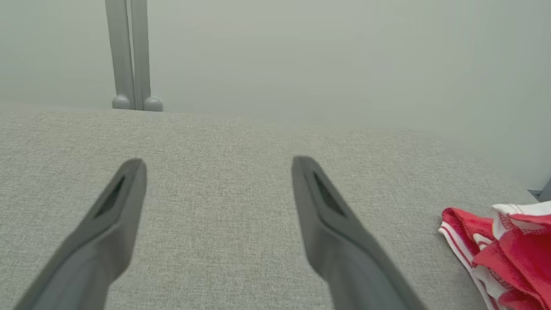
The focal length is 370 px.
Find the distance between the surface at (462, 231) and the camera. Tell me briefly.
Relative to the camera, the surface at (462, 231) sits at a depth of 34.9 centimetres.

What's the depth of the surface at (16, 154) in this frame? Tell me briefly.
From where the picture was taken, the surface at (16, 154) is about 32.9 centimetres away.

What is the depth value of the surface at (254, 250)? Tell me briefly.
The camera is separated from the surface at (254, 250) by 29.2 centimetres.

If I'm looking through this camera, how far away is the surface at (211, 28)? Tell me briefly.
From the viewpoint of this photo, the surface at (211, 28) is 67.7 centimetres away.

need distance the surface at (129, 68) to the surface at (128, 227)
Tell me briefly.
Measured in 3D, the distance from the surface at (129, 68) to the surface at (128, 227) is 70.0 centimetres.

